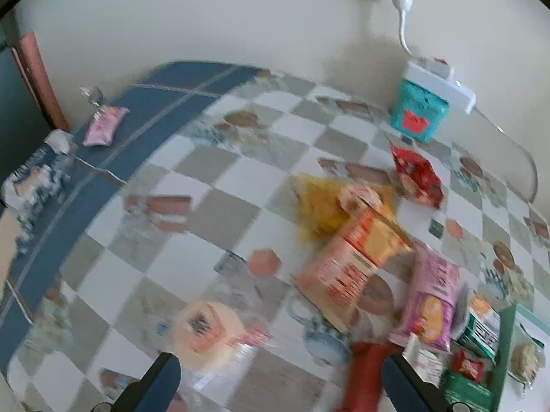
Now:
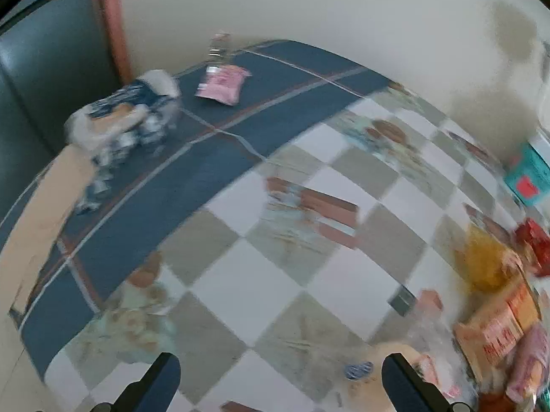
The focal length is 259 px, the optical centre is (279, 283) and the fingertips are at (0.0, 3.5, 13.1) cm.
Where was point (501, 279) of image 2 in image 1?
[344, 217]
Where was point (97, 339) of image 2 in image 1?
[32, 342]
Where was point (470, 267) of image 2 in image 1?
[307, 216]
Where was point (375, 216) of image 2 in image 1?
[207, 200]
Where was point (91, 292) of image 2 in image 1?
[27, 311]
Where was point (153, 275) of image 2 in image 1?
[57, 289]
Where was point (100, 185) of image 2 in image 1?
[26, 235]
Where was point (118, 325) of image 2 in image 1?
[42, 329]
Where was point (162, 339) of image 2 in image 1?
[65, 332]
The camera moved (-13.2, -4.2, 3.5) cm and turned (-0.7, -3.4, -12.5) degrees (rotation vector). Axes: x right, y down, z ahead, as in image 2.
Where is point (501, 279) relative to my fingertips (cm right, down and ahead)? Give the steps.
In image 1: (344, 217)
Lens distortion: too large to triangulate
Depth by eye ~ 18.2 cm
Right of the camera ~ 21.6 cm
Down from the camera ~ -0.4 cm
Offset = (right, down, depth) - fingertips = (21.6, -0.4, 18.2) - (0.0, 3.5, 13.1) = (21.6, -3.9, 5.1) cm
Between the fingers? no
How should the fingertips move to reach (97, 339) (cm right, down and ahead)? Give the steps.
In image 1: (32, 342)
Lens distortion: too large to triangulate
Depth by eye ~ 17.2 cm
Right of the camera ~ -15.0 cm
Down from the camera ~ 4.6 cm
Offset = (right, down, depth) - fingertips = (-15.0, 4.6, 17.2) - (0.0, 3.5, 13.1) = (-15.0, 1.1, 4.1) cm
Between the fingers? no
